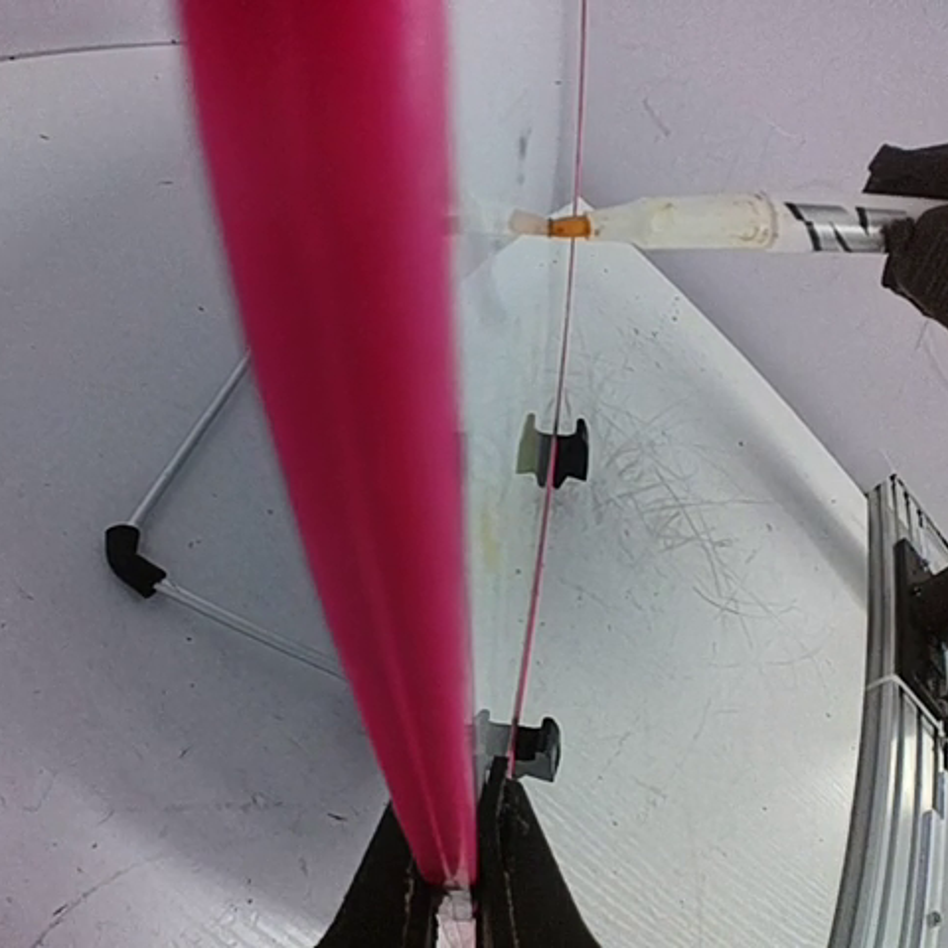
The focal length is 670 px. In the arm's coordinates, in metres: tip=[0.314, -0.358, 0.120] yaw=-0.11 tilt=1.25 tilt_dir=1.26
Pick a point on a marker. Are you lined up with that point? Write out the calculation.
Marker: at (702, 222)
Going straight down, the gripper lands at: (259, 870)
Error right in the image ≈ 0.000 m
Error up in the image ≈ 0.064 m
Image right, in the arm's axes = (cos(yaw), sin(yaw)) = (cos(-0.11), sin(-0.11)) = (0.994, -0.110)
Image up, in the arm's axes = (-sin(yaw), cos(yaw)) = (0.110, 0.994)
Move = error right × image right + error up × image up = 0.000 × (0.994, -0.110) + 0.064 × (0.110, 0.994) = (0.007, 0.064) m
New position = tip + move = (0.314, -0.358) + (0.007, 0.064) = (0.321, -0.294) m
Distance to move = √(0.007² + 0.064²) = 0.064 m
Lined up (within 0.02 m)? 0.064 ≥ 0.02, so no
